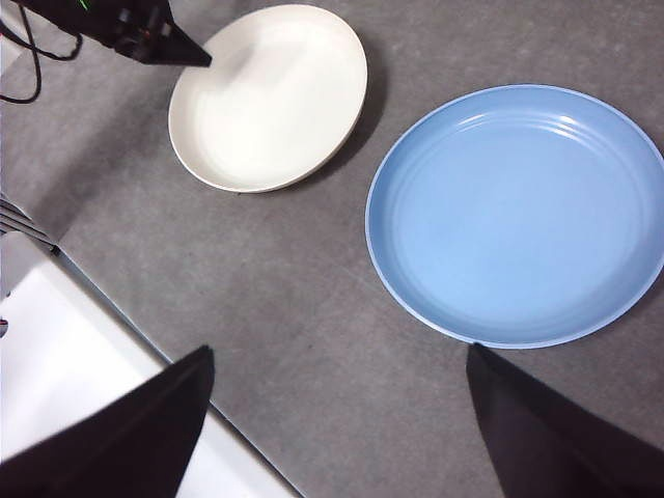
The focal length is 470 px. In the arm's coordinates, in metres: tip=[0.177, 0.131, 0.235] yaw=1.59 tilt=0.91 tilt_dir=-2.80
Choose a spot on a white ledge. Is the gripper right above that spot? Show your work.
White ledge: at (62, 354)
Where the gripper would land: (461, 437)
Error right in the picture ≈ -0.348 m
Error up in the picture ≈ 0.076 m
Picture right, in the arm's axes = (cos(yaw), sin(yaw)) = (cos(1.59), sin(1.59)) = (-0.019, 1.000)
Picture up, in the arm's axes = (-sin(yaw), cos(yaw)) = (-1.000, -0.019)
Move = error right × picture right + error up × picture up = -0.348 × (-0.019, 1.000) + 0.076 × (-1.000, -0.019) = (-0.069, -0.349) m
New position = tip + move = (0.177, 0.131) + (-0.069, -0.349) = (0.108, -0.218) m
Length of the move = √((-0.069)² + (-0.349)²) = 0.356 m
Lined up (within 0.02 m)? 0.356 ≥ 0.02, so no
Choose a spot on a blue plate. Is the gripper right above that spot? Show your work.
Blue plate: at (519, 208)
Where the gripper would land: (461, 437)
Error right in the picture ≈ 0.059 m
Error up in the picture ≈ 0.154 m
Picture right, in the arm's axes = (cos(yaw), sin(yaw)) = (cos(1.59), sin(1.59)) = (-0.019, 1.000)
Picture up, in the arm's axes = (-sin(yaw), cos(yaw)) = (-1.000, -0.019)
Move = error right × picture right + error up × picture up = 0.059 × (-0.019, 1.000) + 0.154 × (-1.000, -0.019) = (-0.155, 0.056) m
New position = tip + move = (0.177, 0.131) + (-0.155, 0.056) = (0.022, 0.187) m
Length of the move = √((-0.155)² + 0.056²) = 0.165 m
Lined up (within 0.02 m)? 0.165 ≥ 0.02, so no
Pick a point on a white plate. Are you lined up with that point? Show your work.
White plate: at (271, 93)
Where the gripper would land: (461, 437)
Error right in the picture ≈ -0.148 m
Error up in the picture ≈ 0.317 m
Picture right, in the arm's axes = (cos(yaw), sin(yaw)) = (cos(1.59), sin(1.59)) = (-0.019, 1.000)
Picture up, in the arm's axes = (-sin(yaw), cos(yaw)) = (-1.000, -0.019)
Move = error right × picture right + error up × picture up = -0.148 × (-0.019, 1.000) + 0.317 × (-1.000, -0.019) = (-0.314, -0.154) m
New position = tip + move = (0.177, 0.131) + (-0.314, -0.154) = (-0.137, -0.023) m
Length of the move = √((-0.314)² + (-0.154)²) = 0.350 m
Lined up (within 0.02 m)? 0.350 ≥ 0.02, so no
